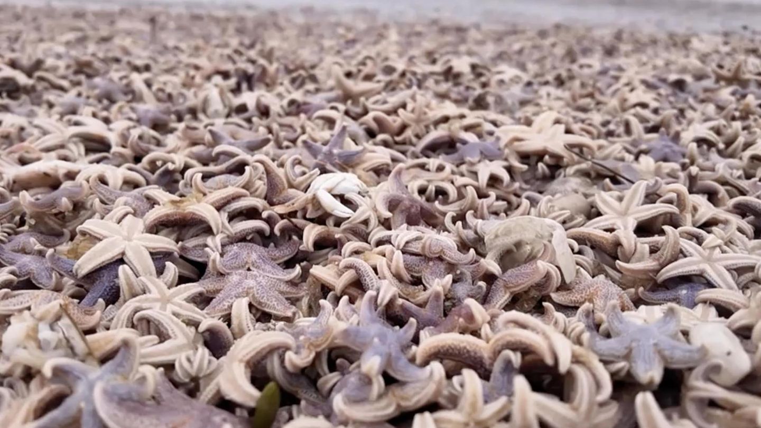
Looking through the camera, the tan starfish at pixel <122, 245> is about 40.5 in away.
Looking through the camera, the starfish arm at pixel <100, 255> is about 40.1 in away.
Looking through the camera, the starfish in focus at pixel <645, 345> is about 33.8 in away.
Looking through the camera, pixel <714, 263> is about 39.9 in away.
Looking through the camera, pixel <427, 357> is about 34.4 in away.
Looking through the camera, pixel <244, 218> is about 44.6 in away.
